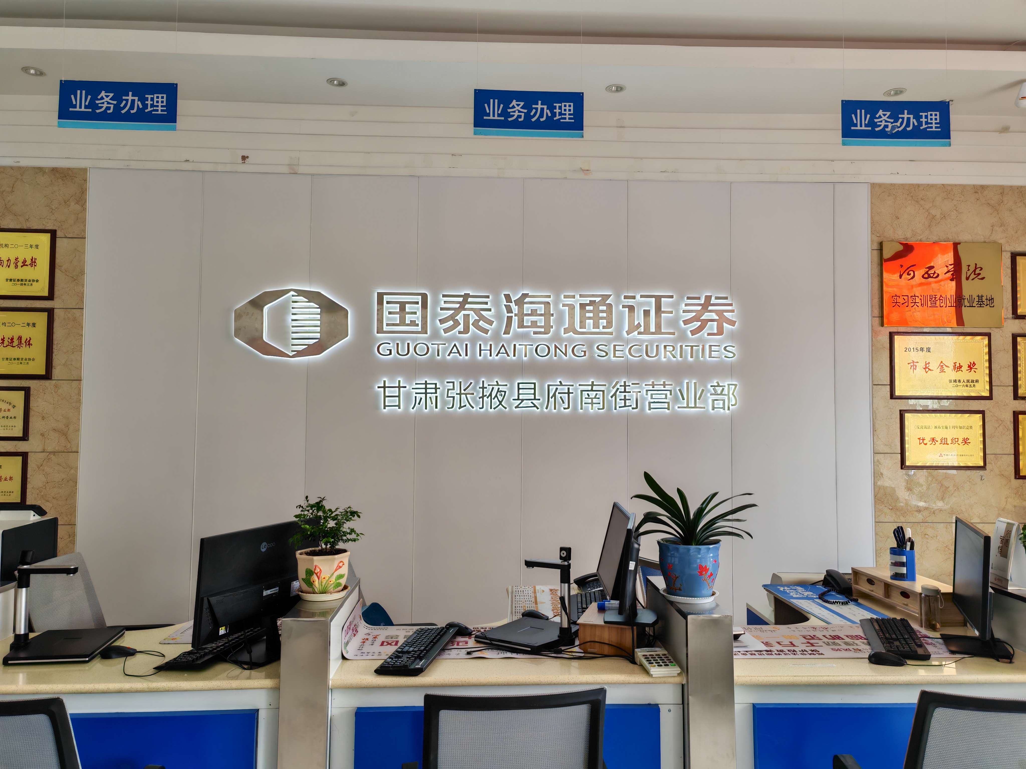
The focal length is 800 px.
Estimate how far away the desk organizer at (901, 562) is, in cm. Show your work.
Edges: (901, 548), (901, 581)
Actual size ≈ 13.0 cm
Size in the image = 581 − 548 = 33 px
Depth = focal length × actual size / size in the image = 800 × 13.0 / 33 = 315.2 cm
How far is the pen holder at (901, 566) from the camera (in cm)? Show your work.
Edges: (902, 548), (902, 581)
Actual size ≈ 13.0 cm
Size in the image = 581 − 548 = 33 px
Depth = focal length × actual size / size in the image = 800 × 13.0 / 33 = 315.2 cm
